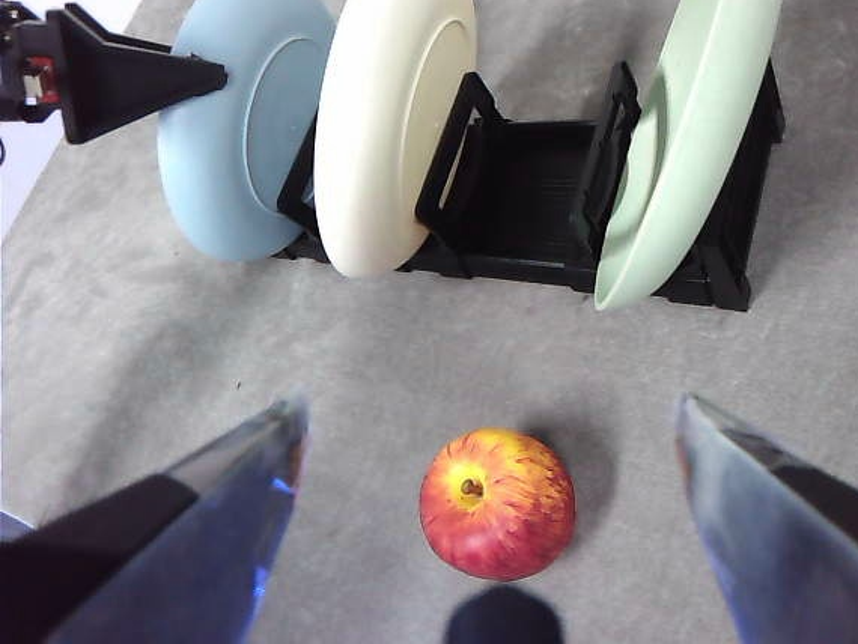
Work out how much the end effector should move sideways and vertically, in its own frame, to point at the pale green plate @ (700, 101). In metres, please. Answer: Right by 0.069 m; up by 0.046 m
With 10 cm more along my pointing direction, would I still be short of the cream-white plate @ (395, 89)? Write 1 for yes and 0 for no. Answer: 1
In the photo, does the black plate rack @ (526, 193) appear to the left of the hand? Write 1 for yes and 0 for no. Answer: 0
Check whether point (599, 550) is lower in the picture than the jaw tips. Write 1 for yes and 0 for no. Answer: 1
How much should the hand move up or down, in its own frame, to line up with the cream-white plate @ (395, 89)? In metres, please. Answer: Up by 0.040 m
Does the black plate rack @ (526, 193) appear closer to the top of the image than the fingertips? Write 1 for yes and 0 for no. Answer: 1
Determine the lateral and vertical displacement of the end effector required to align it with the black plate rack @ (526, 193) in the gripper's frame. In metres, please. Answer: Right by 0.023 m; down by 0.038 m
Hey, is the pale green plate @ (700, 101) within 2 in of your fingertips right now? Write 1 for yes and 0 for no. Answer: 0
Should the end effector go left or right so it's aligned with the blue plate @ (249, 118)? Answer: Left
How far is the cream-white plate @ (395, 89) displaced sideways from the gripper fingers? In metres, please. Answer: Left by 0.046 m
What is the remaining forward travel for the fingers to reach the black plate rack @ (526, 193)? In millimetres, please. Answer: 334 mm
